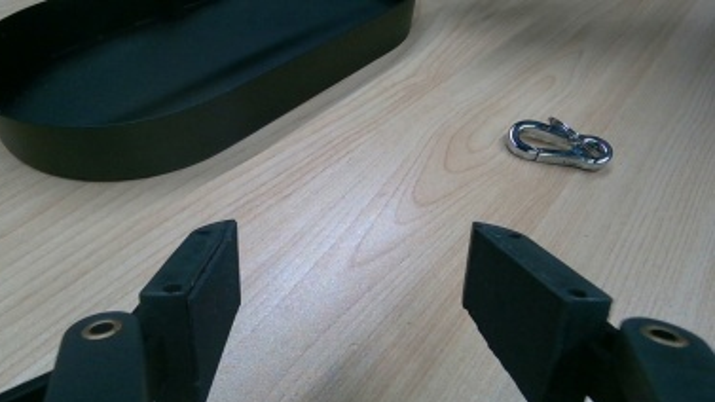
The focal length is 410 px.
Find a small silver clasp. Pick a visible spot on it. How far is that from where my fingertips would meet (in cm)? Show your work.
Where the fingertips would meet: pixel (348, 255), depth ≈ 11.4 cm
Small silver clasp: pixel (585, 152), depth ≈ 19.8 cm
Ahead = object depth − fingertip depth = 19.8 − 11.4 = 8.4 cm
Right of the fingertips ≈ 12.2 cm
Down from the fingertips ≈ -4.4 cm
Total distance = √(ahead² + right² + down²) = √(8.4² + 12.2² + (-4.4)²) = 15.5 cm
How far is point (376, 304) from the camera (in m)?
0.152
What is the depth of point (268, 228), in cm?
17.5
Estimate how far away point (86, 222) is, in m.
0.175
